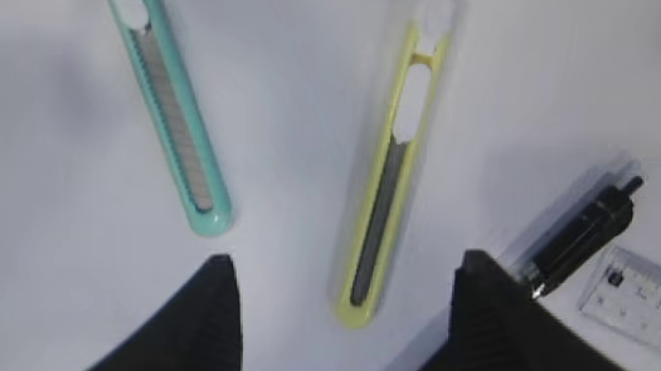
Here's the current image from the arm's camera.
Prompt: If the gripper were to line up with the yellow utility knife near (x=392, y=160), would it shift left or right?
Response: Should be right.

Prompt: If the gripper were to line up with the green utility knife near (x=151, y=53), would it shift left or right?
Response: Should be left.

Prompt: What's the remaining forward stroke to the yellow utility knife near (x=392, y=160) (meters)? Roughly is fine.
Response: Estimated 0.10 m.

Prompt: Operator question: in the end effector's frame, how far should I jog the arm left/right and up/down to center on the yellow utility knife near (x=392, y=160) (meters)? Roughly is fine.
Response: You'd move 0.02 m right and 0.03 m down.

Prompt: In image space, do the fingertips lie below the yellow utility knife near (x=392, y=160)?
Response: Yes.

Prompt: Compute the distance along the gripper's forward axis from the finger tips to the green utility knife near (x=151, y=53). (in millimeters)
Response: Roughly 112 mm.

